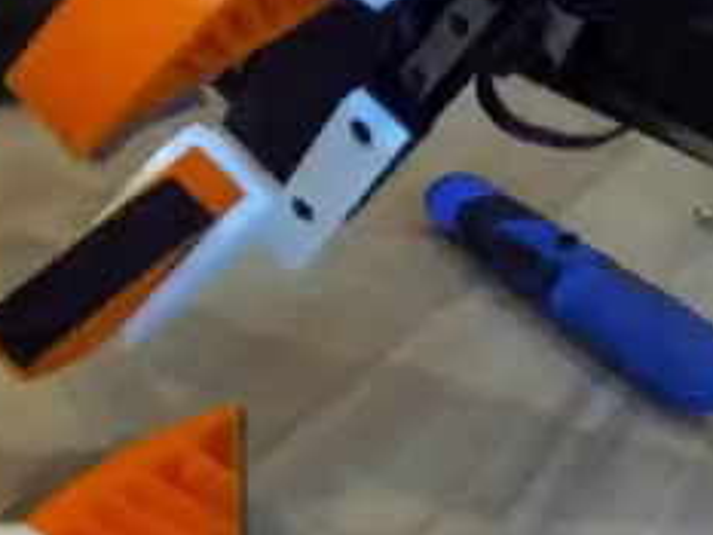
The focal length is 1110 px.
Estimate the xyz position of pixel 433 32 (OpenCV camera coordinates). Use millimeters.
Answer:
(20, -63, 312)

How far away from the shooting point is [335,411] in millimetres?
488

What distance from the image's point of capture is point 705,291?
0.734m

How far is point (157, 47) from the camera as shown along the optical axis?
205 mm

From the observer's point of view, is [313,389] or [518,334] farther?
[518,334]

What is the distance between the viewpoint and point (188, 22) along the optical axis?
7.99 inches

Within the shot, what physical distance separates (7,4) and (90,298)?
0.370 m

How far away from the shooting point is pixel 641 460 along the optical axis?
53.7cm

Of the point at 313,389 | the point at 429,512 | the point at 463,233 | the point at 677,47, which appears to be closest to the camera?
the point at 429,512

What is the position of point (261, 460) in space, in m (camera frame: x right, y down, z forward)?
(-0.038, 0.077, 0.441)

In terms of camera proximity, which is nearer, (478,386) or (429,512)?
(429,512)

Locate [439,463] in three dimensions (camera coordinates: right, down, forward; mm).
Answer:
(35, 84, 479)

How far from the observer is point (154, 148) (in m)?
0.654

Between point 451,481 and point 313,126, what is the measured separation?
0.673ft

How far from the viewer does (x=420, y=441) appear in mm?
489

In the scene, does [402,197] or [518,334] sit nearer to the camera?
[518,334]

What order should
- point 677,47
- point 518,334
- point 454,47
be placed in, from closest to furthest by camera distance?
point 454,47
point 518,334
point 677,47

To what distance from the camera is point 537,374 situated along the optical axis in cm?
57.4

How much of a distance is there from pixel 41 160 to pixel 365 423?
0.243 metres

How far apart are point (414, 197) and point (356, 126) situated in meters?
0.398

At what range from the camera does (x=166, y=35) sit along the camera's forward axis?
0.669ft

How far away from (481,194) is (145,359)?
0.261m

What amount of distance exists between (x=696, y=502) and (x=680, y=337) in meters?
0.092
